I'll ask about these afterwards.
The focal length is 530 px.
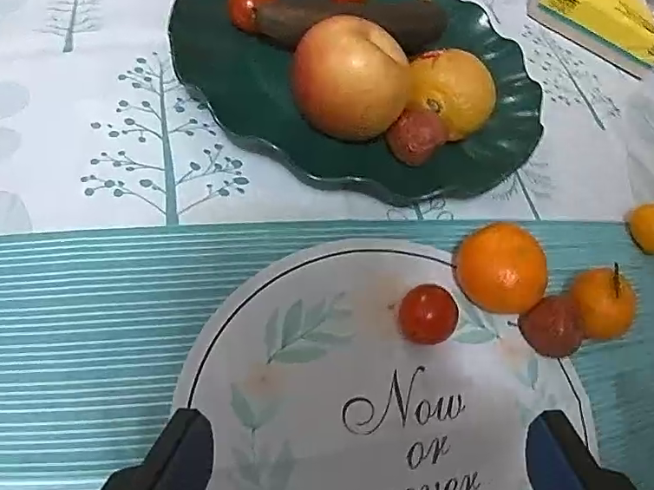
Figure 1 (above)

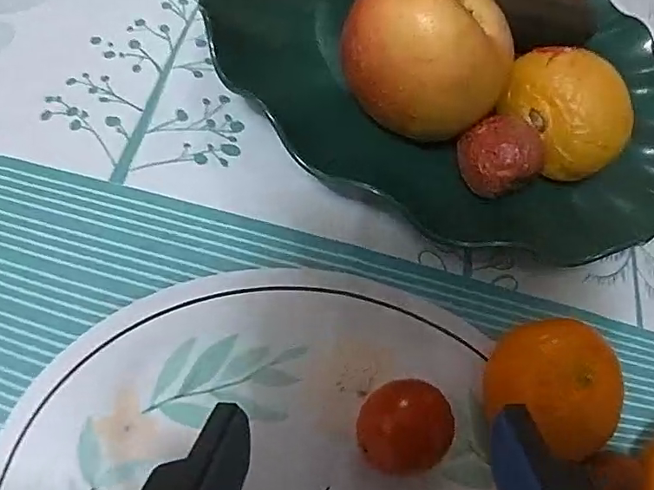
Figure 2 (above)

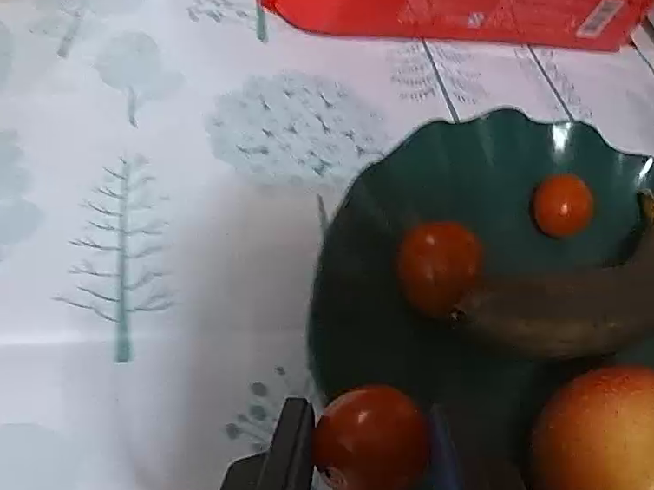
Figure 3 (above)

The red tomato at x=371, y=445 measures 2.6 centimeters across.
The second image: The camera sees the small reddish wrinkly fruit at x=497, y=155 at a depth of 17.3 centimeters.
